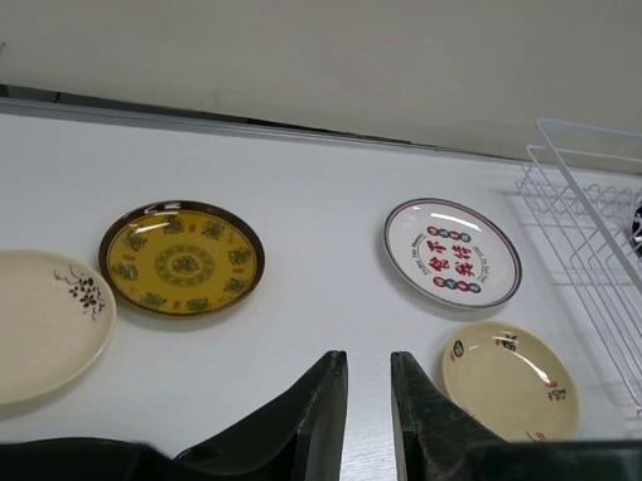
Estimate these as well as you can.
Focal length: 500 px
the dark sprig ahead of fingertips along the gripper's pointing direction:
19.0 centimetres.
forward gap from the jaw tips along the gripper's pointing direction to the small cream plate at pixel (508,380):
17.7 centimetres.
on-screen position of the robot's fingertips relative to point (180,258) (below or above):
Below.
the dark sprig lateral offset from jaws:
Left 24.9 centimetres.
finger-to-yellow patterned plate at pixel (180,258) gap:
38.3 centimetres.
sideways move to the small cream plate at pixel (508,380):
Right 13.2 centimetres.
